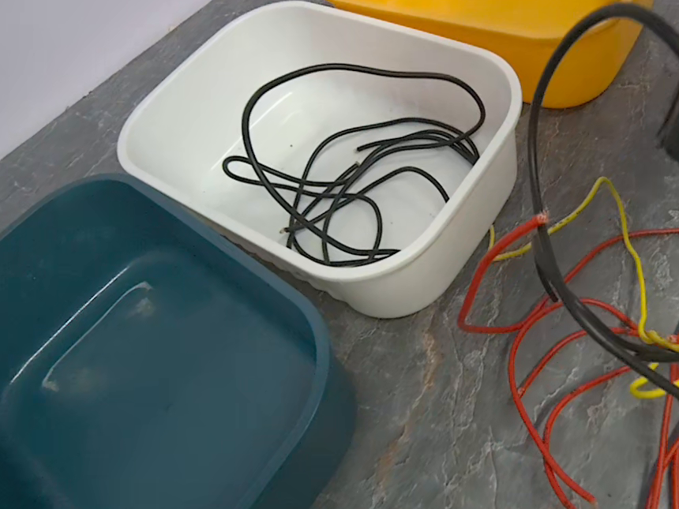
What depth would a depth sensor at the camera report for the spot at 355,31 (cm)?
roughly 39 cm

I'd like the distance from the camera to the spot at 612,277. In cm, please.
roughly 27 cm

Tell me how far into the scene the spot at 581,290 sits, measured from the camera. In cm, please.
roughly 28 cm

